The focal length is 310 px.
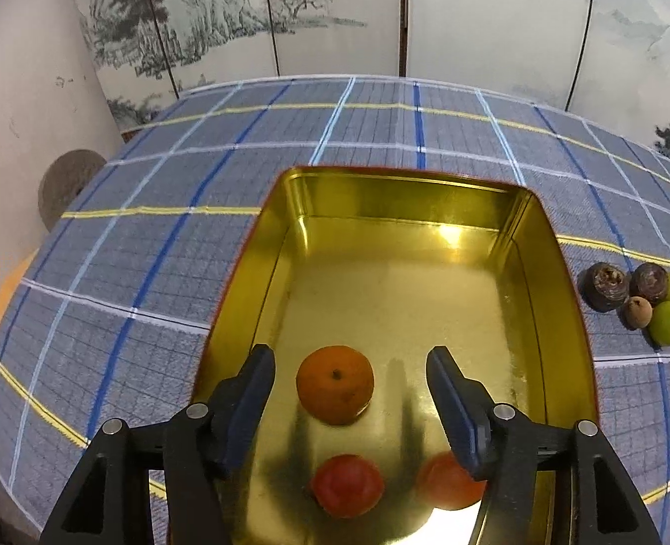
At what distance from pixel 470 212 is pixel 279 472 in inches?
8.10

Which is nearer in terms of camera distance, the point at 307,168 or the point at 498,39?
the point at 307,168

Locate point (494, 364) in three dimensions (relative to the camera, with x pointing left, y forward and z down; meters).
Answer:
(-0.093, 0.155, 0.054)

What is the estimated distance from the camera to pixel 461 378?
90mm

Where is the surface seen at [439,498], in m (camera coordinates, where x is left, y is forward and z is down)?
(-0.043, 0.099, 0.096)

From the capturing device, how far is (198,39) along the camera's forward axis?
819mm

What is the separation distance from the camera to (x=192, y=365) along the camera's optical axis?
170 millimetres

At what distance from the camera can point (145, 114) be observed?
112.6 cm

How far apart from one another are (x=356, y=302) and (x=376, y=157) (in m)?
0.16

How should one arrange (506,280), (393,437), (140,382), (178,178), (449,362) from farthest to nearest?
1. (178,178)
2. (506,280)
3. (140,382)
4. (393,437)
5. (449,362)

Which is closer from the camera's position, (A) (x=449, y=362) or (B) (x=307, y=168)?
(A) (x=449, y=362)

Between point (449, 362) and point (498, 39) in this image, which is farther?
point (498, 39)

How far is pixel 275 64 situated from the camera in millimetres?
895

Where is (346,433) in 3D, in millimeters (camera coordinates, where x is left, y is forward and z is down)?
(-5, 142, 83)

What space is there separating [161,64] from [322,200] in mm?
1292

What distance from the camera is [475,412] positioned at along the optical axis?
0.238 ft

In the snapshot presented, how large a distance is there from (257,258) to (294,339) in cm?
5.2

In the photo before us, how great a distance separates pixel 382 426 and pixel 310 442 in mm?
38

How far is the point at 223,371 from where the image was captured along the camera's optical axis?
0.14m

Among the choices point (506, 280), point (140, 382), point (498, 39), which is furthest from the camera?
point (498, 39)

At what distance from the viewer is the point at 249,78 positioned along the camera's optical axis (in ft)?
3.12

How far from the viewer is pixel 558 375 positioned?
4.96 inches
